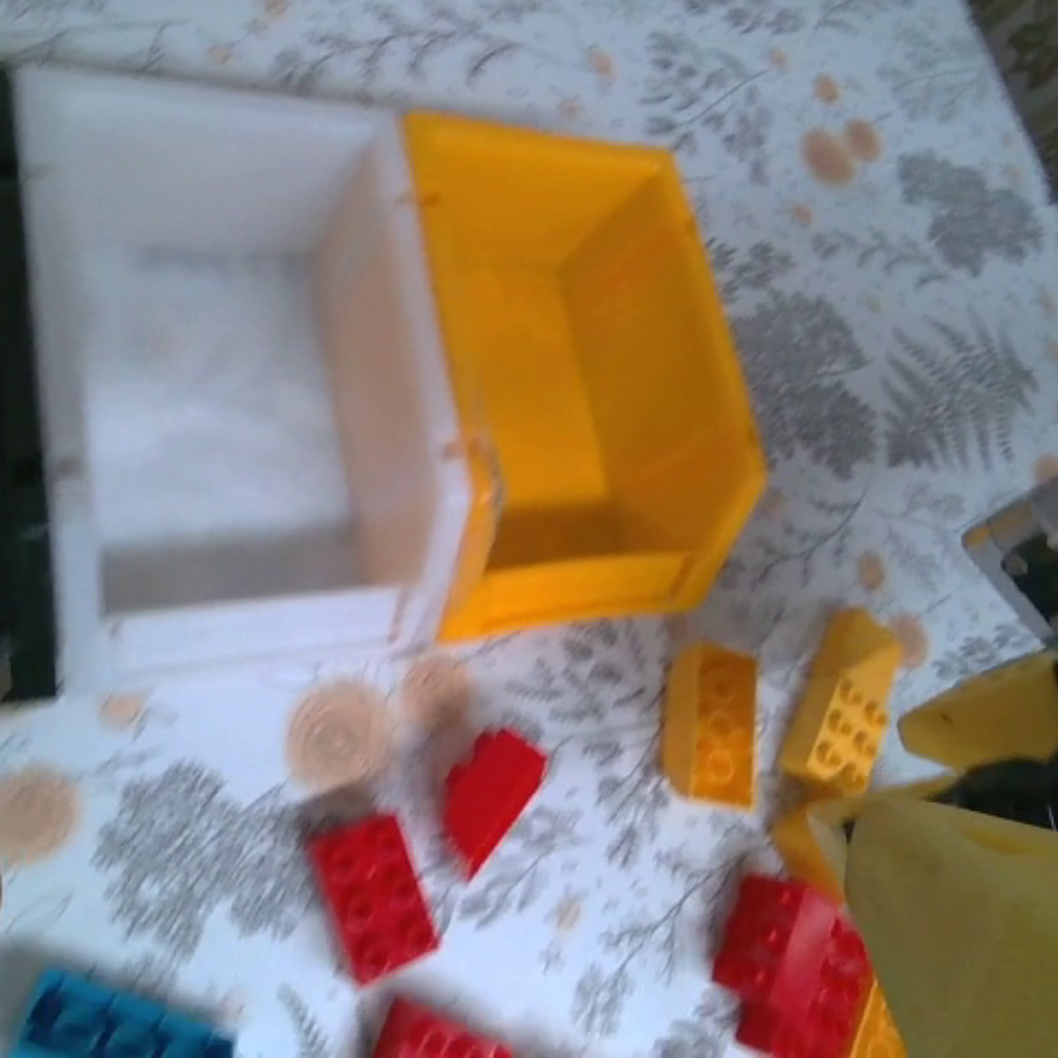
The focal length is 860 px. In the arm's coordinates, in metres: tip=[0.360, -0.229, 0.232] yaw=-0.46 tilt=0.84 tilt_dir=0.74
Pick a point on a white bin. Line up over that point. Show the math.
White bin: at (261, 490)
Where the gripper would land: (172, 824)
Offset right in the picture ≈ 0.023 m
Offset up in the picture ≈ 0.118 m
Picture right, in the arm's axes = (cos(yaw), sin(yaw)) = (cos(-0.46), sin(-0.46)) = (0.896, -0.444)
Picture up, in the arm's axes = (-sin(yaw), cos(yaw)) = (0.444, 0.896)
Move = offset right × picture right + offset up × picture up = 0.023 × (0.896, -0.444) + 0.118 × (0.444, 0.896) = (0.073, 0.096) m
New position = tip + move = (0.360, -0.229) + (0.073, 0.096) = (0.433, -0.133) m
Distance to move = √(0.073² + 0.096²) = 0.121 m
Already lined up (within 0.02 m)? 0.121 ≥ 0.02, so no
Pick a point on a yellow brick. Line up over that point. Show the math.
Yellow brick: at (708, 743)
Where the gripper would land: (172, 824)
Offset right in the picture ≈ 0.206 m
Offset up in the picture ≈ 0.028 m
Picture right, in the arm's axes = (cos(yaw), sin(yaw)) = (cos(-0.46), sin(-0.46)) = (0.896, -0.444)
Picture up, in the arm's axes = (-sin(yaw), cos(yaw)) = (0.444, 0.896)
Move = offset right × picture right + offset up × picture up = 0.206 × (0.896, -0.444) + 0.028 × (0.444, 0.896) = (0.197, -0.066) m
New position = tip + move = (0.360, -0.229) + (0.197, -0.066) = (0.557, -0.295) m
Distance to move = √(0.197² + (-0.066)²) = 0.208 m
Already lined up (within 0.02 m)? 0.208 ≥ 0.02, so no
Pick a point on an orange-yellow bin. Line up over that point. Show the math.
Orange-yellow bin: at (613, 457)
Where the gripper would land: (172, 824)
Offset right in the picture ≈ 0.175 m
Offset up in the picture ≈ 0.151 m
Picture right, in the arm's axes = (cos(yaw), sin(yaw)) = (cos(-0.46), sin(-0.46)) = (0.896, -0.444)
Picture up, in the arm's axes = (-sin(yaw), cos(yaw)) = (0.444, 0.896)
Move = offset right × picture right + offset up × picture up = 0.175 × (0.896, -0.444) + 0.151 × (0.444, 0.896) = (0.224, 0.058) m
New position = tip + move = (0.360, -0.229) + (0.224, 0.058) = (0.584, -0.171) m
Distance to move = √(0.224² + 0.058²) = 0.231 m
Already lined up (within 0.02 m)? 0.231 ≥ 0.02, so no
